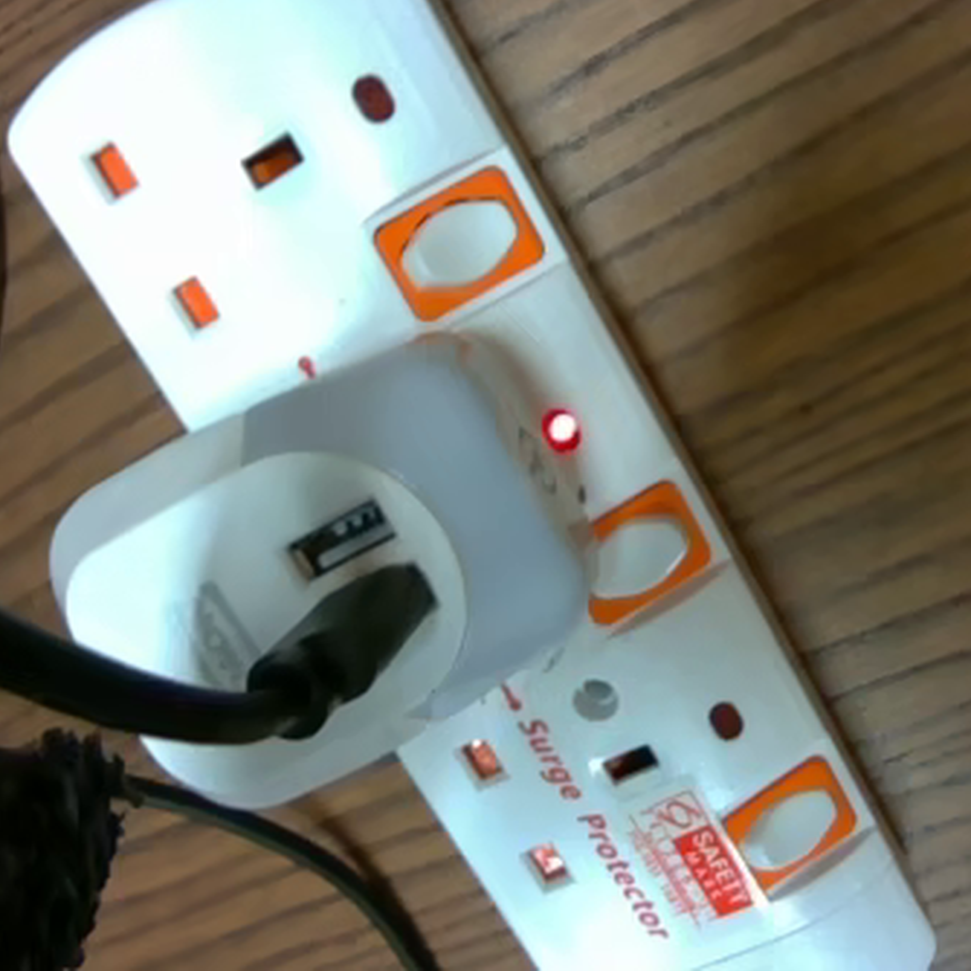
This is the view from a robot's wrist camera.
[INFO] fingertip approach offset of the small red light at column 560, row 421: 0.06 m.
